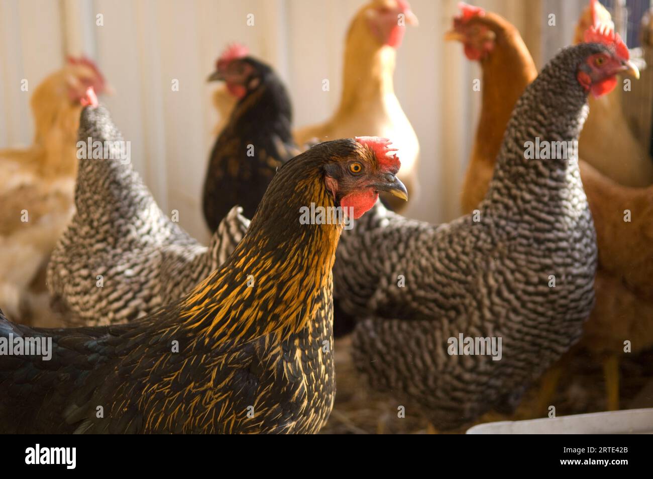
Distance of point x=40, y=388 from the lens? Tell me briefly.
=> 64.5 cm from the camera.
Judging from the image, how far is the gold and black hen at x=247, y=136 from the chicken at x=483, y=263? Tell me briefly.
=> They're about 25.3 cm apart.
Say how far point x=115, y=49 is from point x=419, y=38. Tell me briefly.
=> About 27.4 cm.
